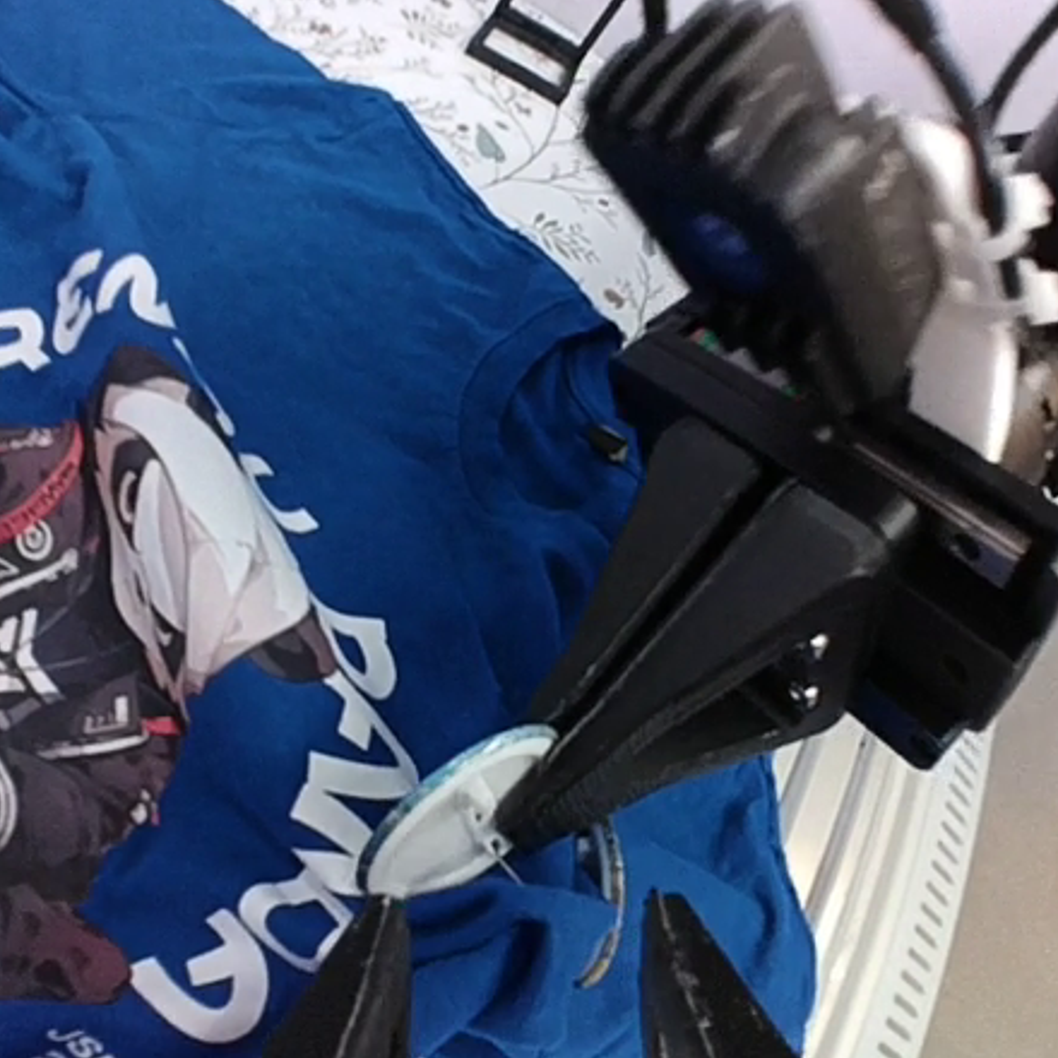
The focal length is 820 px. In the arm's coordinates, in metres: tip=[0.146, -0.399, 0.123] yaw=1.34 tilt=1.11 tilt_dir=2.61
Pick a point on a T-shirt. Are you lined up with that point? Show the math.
T-shirt: at (191, 506)
Where the gripper would land, going straight down: (287, 950)
Offset right in the image ~ -0.047 m
Offset up in the image ~ 0.085 m
Image right, in the arm's axes = (cos(yaw), sin(yaw)) = (cos(1.34), sin(1.34)) = (0.229, 0.973)
Image up, in the arm's axes = (-sin(yaw), cos(yaw)) = (-0.973, 0.229)
Move = offset right * image right + offset up * image up = -0.047 * (0.229, 0.973) + 0.085 * (-0.973, 0.229) = (-0.093, -0.026) m
Target = tip + move = (0.146, -0.399) + (-0.093, -0.026) = (0.053, -0.425) m
Distance to move = sqrt((-0.093)**2 + (-0.026)**2) = 0.097 m
Lined up (within 0.02 m)? 0.097 >= 0.02, so no
